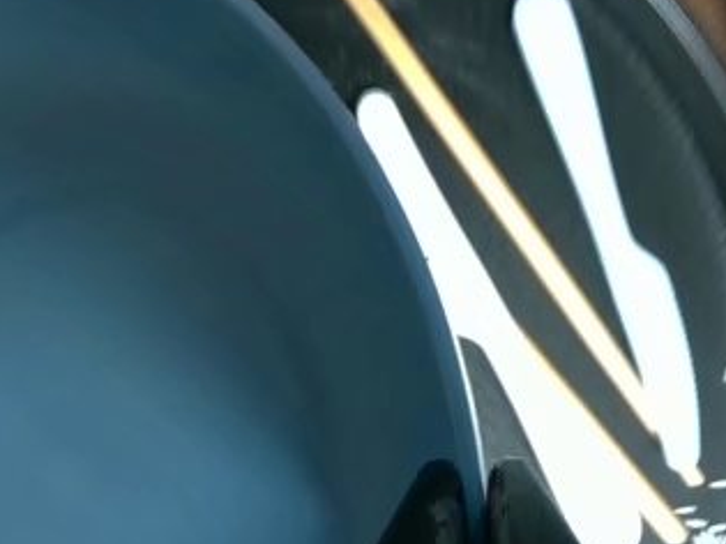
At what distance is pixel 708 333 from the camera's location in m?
0.263

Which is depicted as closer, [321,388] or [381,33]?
[321,388]

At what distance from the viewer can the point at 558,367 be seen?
0.804 ft

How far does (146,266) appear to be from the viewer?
146mm

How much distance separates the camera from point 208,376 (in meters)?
0.143

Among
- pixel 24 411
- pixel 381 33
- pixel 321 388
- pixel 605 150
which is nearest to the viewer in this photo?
pixel 321 388

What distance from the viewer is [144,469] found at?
0.147m

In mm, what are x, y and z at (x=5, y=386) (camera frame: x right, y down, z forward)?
(-67, 22, 156)

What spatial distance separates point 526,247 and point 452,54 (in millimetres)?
67

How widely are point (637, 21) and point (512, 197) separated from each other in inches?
3.25

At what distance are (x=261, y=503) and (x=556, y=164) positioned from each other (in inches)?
6.13

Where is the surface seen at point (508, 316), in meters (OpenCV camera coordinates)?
(0.046, 0.014, 0.235)

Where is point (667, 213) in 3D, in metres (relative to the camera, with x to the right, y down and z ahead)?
(0.110, -0.021, 0.259)

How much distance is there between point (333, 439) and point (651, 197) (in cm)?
17.4

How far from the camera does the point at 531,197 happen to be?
0.244 metres

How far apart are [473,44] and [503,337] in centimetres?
9.5

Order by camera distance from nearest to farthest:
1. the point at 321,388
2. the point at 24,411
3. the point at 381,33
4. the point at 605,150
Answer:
the point at 321,388, the point at 24,411, the point at 381,33, the point at 605,150

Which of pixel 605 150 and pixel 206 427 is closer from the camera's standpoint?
pixel 206 427

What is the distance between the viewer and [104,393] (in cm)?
14.9

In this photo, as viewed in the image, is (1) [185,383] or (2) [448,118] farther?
(2) [448,118]

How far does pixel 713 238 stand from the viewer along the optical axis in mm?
264

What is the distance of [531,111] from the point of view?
0.244 m

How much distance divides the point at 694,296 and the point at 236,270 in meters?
0.189
